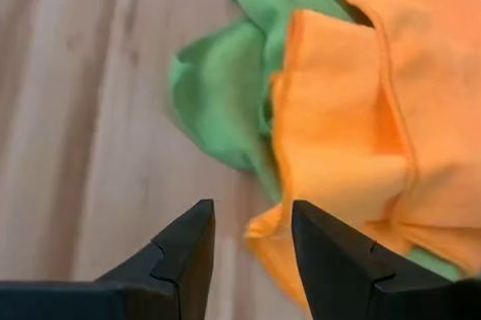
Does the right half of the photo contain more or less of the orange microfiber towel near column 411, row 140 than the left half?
more
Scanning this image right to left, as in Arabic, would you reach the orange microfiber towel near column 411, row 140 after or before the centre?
before
